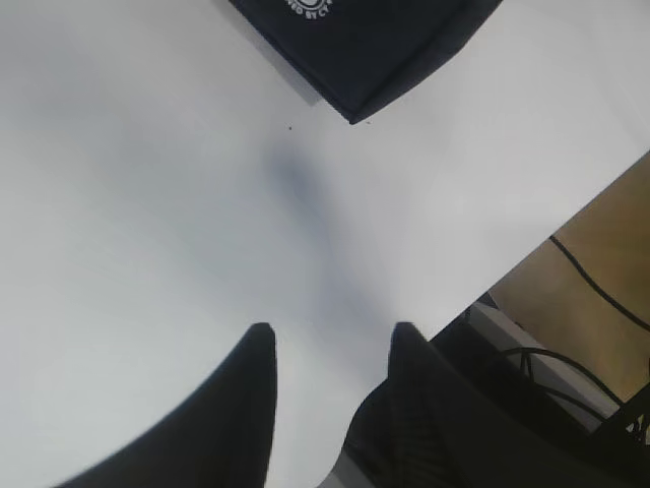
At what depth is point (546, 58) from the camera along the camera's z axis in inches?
16.13

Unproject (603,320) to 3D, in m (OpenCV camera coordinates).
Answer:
(0.821, 0.274, 1.487)

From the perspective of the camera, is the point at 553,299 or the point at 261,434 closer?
the point at 261,434

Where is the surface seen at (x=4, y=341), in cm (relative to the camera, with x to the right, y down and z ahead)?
(-20.2, 7.2, 31.8)

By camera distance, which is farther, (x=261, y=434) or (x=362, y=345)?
(x=362, y=345)

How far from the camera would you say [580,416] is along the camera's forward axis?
0.536 metres

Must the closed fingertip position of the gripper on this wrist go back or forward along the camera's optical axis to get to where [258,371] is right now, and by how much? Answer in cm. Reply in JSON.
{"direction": "back", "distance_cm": 2.6}

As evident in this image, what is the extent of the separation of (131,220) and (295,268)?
11.6 cm

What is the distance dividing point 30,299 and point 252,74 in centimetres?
20.7

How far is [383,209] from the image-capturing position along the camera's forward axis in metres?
0.379

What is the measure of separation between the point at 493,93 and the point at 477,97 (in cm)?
1.4

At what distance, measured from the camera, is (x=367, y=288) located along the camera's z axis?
0.378m

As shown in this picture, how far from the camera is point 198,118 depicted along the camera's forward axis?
34.4 cm

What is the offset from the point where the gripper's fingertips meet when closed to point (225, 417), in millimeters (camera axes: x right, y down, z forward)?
(-18, -6, -42)

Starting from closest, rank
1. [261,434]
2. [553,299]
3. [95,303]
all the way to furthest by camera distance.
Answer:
[261,434] < [95,303] < [553,299]

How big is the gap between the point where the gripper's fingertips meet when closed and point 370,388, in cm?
27.6

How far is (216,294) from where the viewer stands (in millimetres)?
350

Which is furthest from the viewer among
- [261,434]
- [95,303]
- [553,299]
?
[553,299]

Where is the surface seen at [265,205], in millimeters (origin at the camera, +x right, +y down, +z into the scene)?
(-43, -16, 357)

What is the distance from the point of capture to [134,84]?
334 millimetres

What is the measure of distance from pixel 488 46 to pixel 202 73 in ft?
0.727

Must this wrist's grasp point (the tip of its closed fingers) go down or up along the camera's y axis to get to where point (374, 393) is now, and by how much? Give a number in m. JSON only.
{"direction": "down", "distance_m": 0.091}

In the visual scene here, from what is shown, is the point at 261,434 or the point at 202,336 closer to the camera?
the point at 261,434

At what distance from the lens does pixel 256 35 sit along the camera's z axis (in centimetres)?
35.2

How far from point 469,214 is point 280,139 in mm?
160

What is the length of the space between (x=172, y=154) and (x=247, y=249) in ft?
0.272

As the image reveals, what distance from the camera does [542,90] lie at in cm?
41.0
